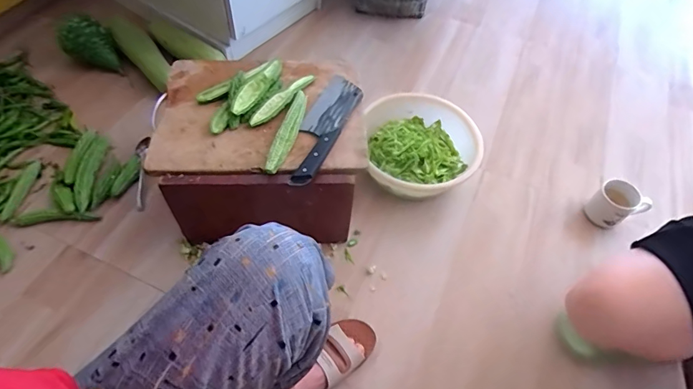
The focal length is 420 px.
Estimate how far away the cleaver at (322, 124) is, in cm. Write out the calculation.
Edges: (351, 82), (290, 184)
Actual size: about 22.6 cm
Size in pixels = sqrt((351 - 290)^2 + (184 - 82)^2) = 119 px
Depth = focal length * actual size / size in pixels = 420 * 22.6 / 119 = 79.8 cm
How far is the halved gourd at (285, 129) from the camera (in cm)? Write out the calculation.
Edges: (305, 94), (267, 173)
Actual size: about 16.4 cm
Size in pixels = sqrt((305 - 267)^2 + (173 - 94)^2) = 88 px
Depth = focal length * actual size / size in pixels = 420 * 16.4 / 88 = 78.3 cm
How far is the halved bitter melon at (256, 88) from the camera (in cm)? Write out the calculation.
Edges: (279, 60), (231, 113)
Actual size: about 14.2 cm
Size in pixels = sqrt((279 - 231)^2 + (113 - 60)^2) = 72 px
Depth = focal length * actual size / size in pixels = 420 * 14.2 / 72 = 82.8 cm
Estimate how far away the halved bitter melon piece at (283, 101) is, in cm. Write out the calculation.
Edges: (252, 127), (308, 75)
Actual size: about 15.3 cm
Size in pixels = sqrt((308 - 252)^2 + (127 - 75)^2) = 76 px
Depth = focal length * actual size / size in pixels = 420 * 15.3 / 76 = 84.6 cm
